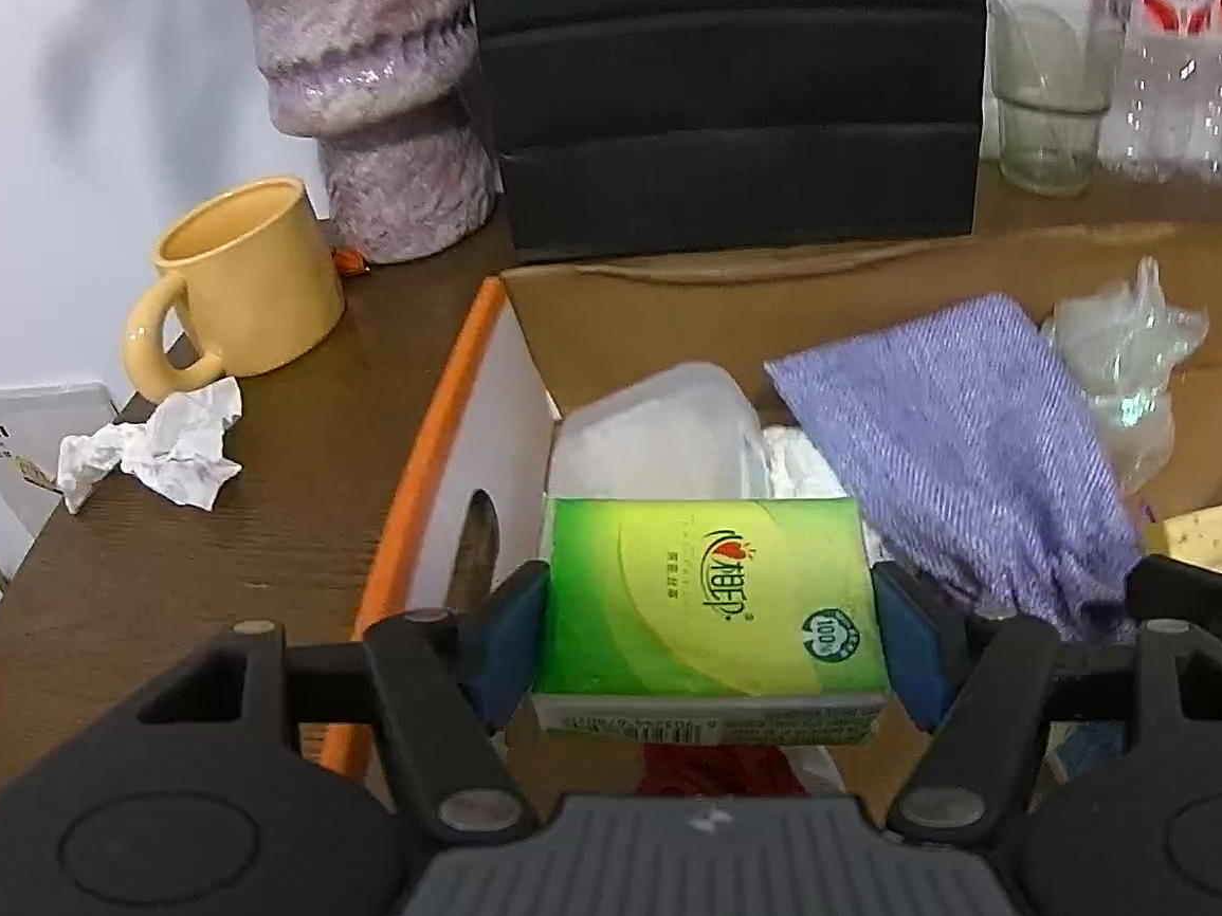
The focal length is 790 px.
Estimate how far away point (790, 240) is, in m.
0.43
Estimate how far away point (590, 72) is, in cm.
37.3
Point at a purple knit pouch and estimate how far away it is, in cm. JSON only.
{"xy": [956, 427], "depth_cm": 24.2}
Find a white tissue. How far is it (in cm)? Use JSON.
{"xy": [175, 452], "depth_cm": 30.8}
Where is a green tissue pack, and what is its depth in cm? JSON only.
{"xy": [697, 624], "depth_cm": 13.9}
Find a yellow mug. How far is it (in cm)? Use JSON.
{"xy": [251, 285], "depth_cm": 35.0}
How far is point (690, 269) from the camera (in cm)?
27.8
